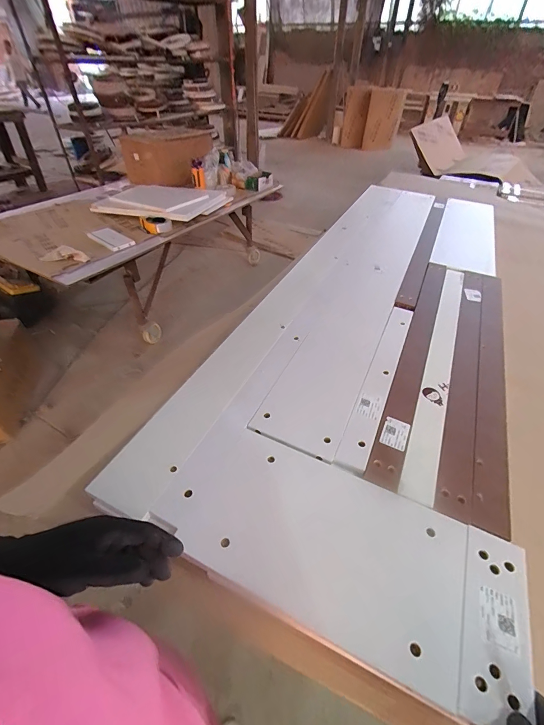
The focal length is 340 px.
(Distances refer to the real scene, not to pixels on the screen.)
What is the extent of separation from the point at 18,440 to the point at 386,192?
6.397ft

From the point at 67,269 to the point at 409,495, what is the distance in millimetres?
1631

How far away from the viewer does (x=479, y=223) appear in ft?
4.008

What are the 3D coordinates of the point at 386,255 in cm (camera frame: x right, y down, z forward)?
(34.7, -32.5, 102.1)

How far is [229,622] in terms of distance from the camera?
42.9 centimetres

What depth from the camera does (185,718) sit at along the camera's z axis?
0.286 m

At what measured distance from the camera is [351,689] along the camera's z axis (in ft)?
1.244

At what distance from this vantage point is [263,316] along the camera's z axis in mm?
781

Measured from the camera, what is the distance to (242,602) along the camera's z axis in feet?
1.385

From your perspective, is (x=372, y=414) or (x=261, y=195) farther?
(x=261, y=195)

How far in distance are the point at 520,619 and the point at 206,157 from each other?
7.923 feet

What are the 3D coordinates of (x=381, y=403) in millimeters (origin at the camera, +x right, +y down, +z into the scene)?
(199, 75, 608)

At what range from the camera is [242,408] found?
586mm

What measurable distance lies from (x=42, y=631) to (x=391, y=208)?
145.7cm

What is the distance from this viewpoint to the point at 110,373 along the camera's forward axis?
1885 mm

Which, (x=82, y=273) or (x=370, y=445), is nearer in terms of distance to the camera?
(x=370, y=445)

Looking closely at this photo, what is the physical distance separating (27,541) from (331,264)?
903mm

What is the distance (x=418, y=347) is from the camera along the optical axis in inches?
28.45

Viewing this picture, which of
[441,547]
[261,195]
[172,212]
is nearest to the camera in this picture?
[441,547]

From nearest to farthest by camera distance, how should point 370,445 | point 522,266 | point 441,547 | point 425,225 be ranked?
point 441,547
point 370,445
point 522,266
point 425,225

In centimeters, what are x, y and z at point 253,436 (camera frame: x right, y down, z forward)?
(-3.0, 12.1, 54.8)

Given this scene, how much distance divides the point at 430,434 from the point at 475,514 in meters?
0.132
